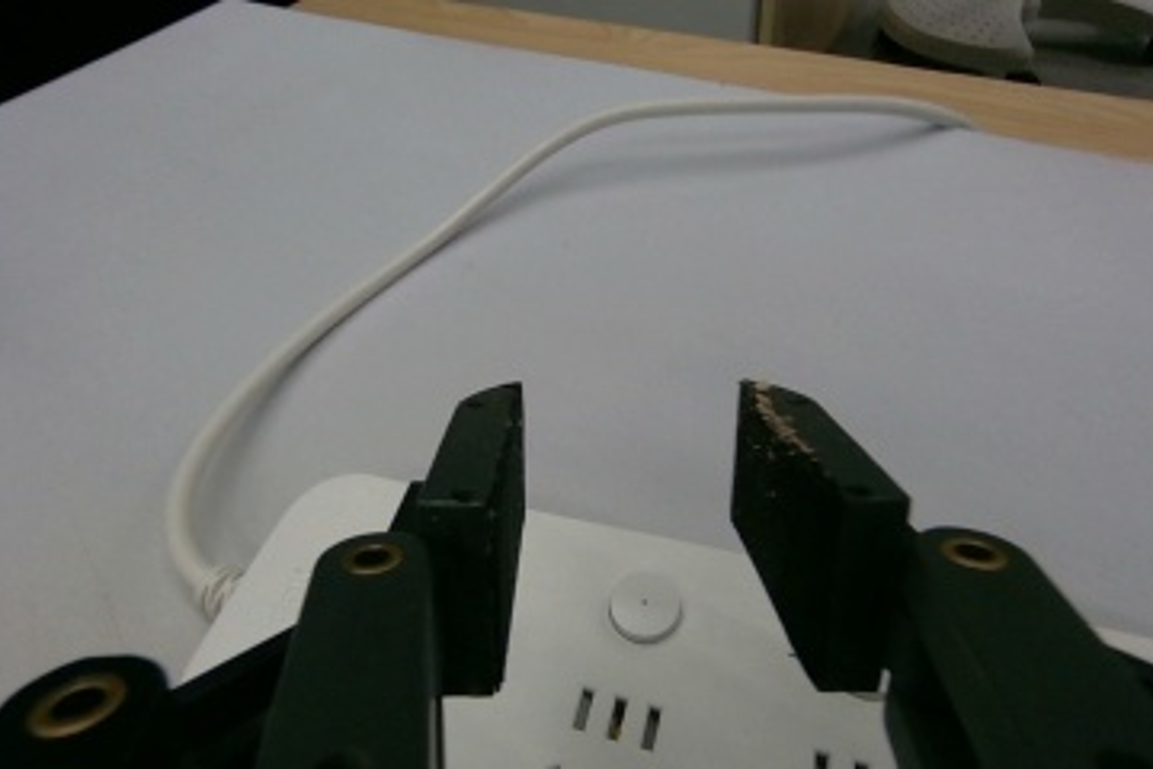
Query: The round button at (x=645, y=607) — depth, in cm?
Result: 14.2 centimetres from the camera.
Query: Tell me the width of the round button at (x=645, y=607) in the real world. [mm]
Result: It measures about 14 millimetres.
